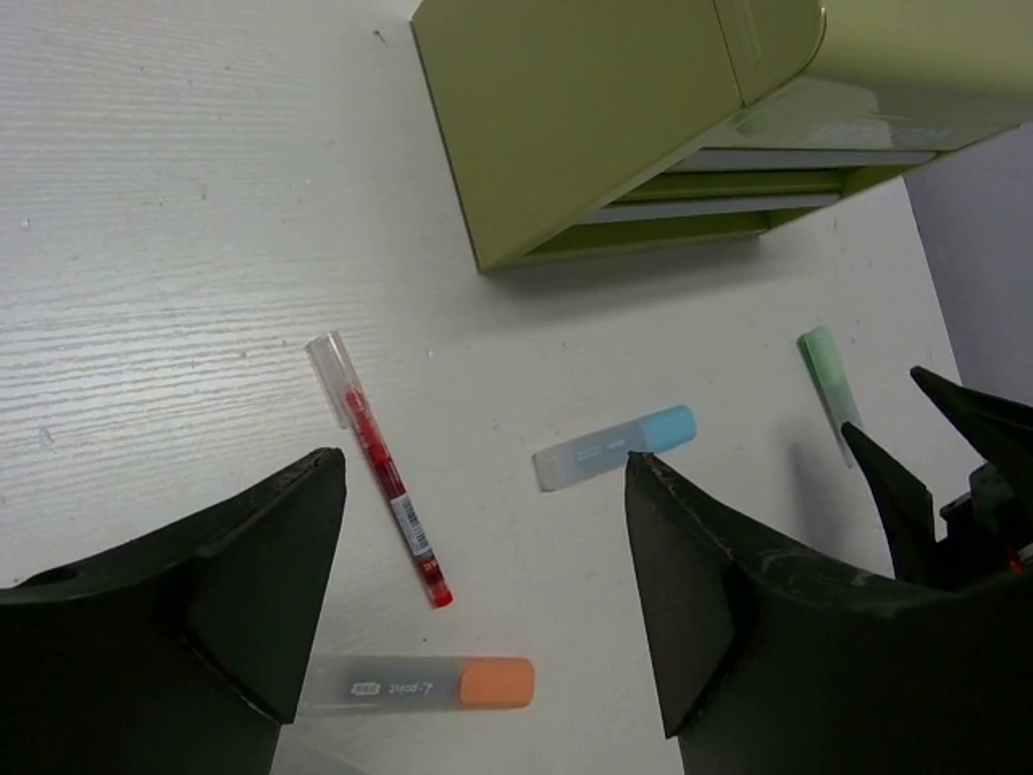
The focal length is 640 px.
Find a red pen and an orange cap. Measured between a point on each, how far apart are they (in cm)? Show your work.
Red pen: at (328, 354), depth ≈ 29.8 cm
Orange cap: at (493, 682), depth ≈ 30.4 cm
Gap in the image plane ≈ 17.5 cm
Depth gap = 30.4 − 29.8 = 0.6 cm
Total distance = √(gap in the image plane² + depth gap²) = √(17.5² + 0.6²) = 17.5 cm
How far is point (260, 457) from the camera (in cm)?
27.7
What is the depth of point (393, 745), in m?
0.29
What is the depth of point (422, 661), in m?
0.29
